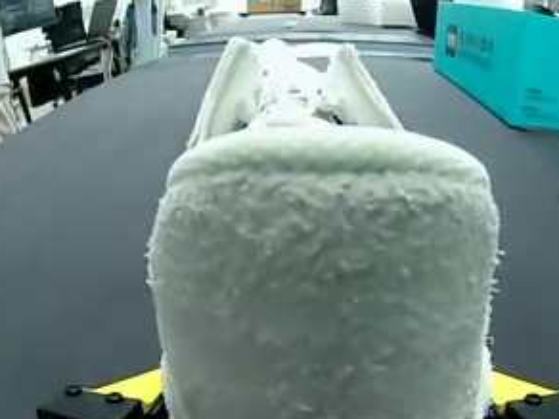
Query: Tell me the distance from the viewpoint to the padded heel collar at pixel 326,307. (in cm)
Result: 5.9
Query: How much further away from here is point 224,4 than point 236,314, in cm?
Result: 392.7
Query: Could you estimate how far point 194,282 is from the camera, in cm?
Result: 6.5
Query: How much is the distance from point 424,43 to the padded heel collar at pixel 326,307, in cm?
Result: 137.8
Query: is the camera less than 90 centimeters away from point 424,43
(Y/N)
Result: N
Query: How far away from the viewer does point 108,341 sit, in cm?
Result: 16.5
